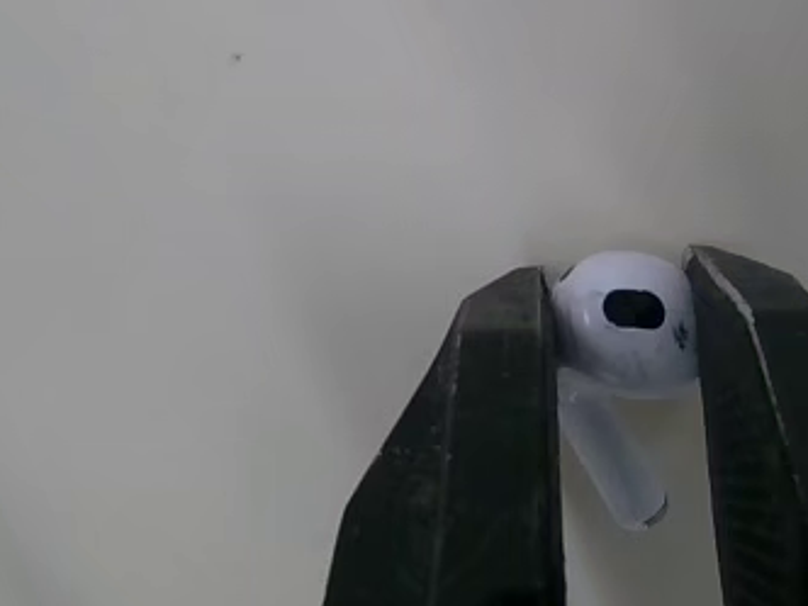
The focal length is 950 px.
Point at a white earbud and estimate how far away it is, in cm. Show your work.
Position in the image: (621, 307)
Endpoints: (619, 255), (637, 527)
Span in the image = √((637 − 619)² + (527 − 255)²) = 273 px
Actual span ≈ 3.0 cm
Depth = focal length × actual span ÷ span in the image = 950 × 3.0 ÷ 273 = 10.4 cm
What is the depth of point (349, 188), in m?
0.104
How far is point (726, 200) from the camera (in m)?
0.099
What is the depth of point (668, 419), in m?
0.101
